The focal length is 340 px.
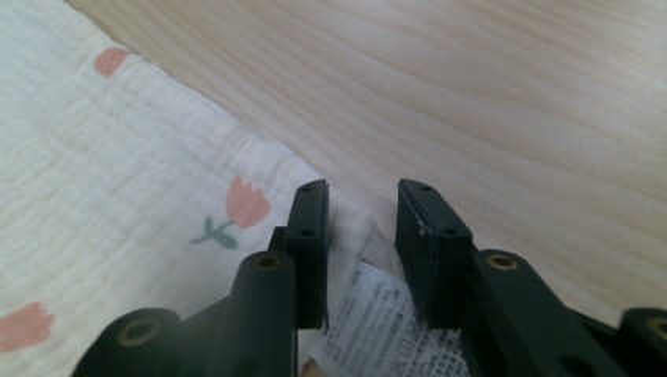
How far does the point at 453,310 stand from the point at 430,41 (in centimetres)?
11.3

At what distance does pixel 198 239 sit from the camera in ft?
0.378

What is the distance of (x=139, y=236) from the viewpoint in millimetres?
117

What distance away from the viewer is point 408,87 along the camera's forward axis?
0.442ft

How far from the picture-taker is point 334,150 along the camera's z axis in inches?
4.94

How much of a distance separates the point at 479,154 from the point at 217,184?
0.094 m

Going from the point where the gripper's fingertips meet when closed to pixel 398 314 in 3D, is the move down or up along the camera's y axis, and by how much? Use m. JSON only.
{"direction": "down", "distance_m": 0.026}

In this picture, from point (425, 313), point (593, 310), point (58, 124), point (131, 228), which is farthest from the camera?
point (58, 124)

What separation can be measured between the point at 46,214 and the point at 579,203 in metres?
0.185

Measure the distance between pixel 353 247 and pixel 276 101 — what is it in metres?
0.073

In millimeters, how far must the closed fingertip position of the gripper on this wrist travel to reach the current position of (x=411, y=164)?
26

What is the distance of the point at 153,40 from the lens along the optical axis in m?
0.156

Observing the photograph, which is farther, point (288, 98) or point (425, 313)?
point (288, 98)

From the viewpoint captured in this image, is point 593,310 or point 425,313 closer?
point 425,313

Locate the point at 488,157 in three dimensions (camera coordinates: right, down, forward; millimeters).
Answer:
(55, -11, 120)

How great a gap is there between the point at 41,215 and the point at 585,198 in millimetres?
189

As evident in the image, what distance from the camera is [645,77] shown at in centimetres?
12.8

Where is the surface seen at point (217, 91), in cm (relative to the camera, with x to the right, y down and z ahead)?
(-4.7, -4.0, 14.1)

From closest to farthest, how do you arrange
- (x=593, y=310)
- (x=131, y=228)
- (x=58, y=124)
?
(x=593, y=310) < (x=131, y=228) < (x=58, y=124)

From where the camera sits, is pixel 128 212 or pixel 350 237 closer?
pixel 350 237

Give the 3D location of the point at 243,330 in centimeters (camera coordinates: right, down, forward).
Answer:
(-1.4, 2.2, 5.2)

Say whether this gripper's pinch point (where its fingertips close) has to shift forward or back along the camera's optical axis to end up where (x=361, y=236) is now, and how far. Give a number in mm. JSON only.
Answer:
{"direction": "back", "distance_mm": 19}

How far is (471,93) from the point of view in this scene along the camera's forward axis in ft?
0.430

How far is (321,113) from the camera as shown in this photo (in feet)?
0.434

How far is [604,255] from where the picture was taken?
103 mm

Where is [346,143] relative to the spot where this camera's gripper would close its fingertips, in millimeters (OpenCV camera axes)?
(-4, -23, 14)

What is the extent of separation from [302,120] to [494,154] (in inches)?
2.80
